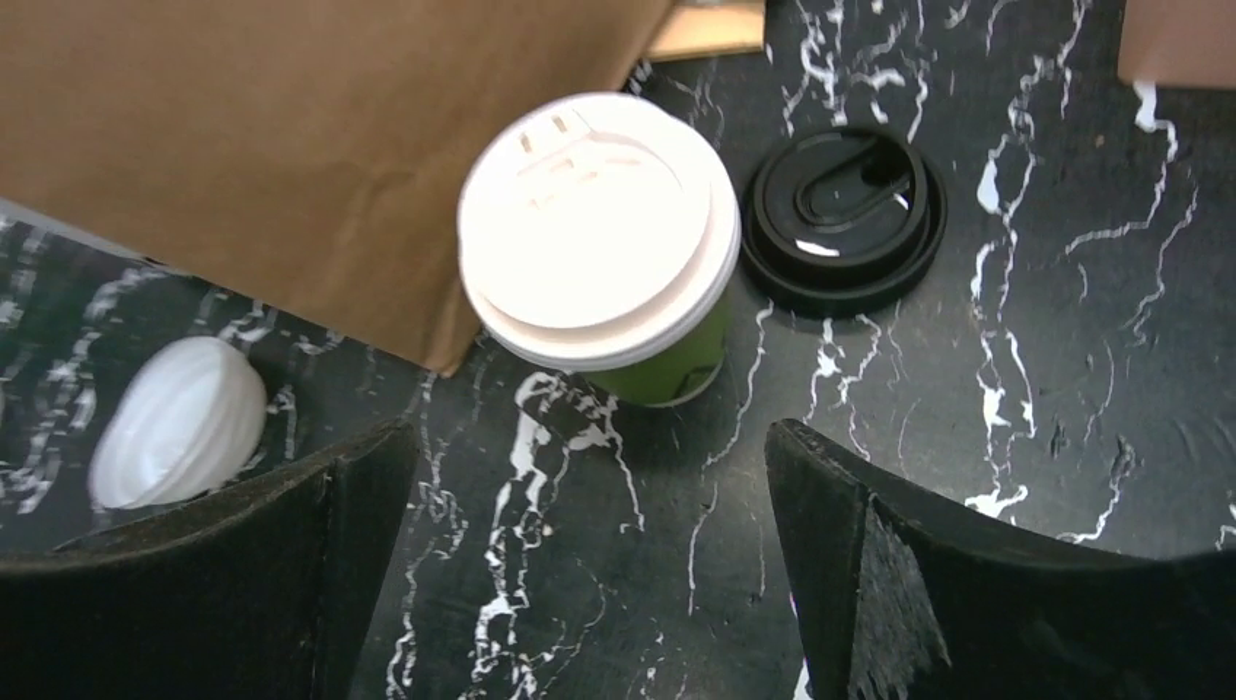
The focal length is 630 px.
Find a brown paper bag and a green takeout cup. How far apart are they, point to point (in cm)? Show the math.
Brown paper bag: pixel (321, 146), depth ≈ 20.5 cm
Green takeout cup: pixel (663, 343), depth ≈ 18.5 cm
Offset across the image ≈ 12.8 cm
Depth offset = 20.5 - 18.5 = 2.0 cm
Total distance = √(offset across the image² + depth offset²) = √(12.8² + 2.0²) = 13.0 cm
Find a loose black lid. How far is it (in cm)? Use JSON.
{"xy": [843, 219], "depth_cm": 26.2}
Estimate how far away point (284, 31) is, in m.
0.180
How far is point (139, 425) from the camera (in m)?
0.332
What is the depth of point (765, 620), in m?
0.247
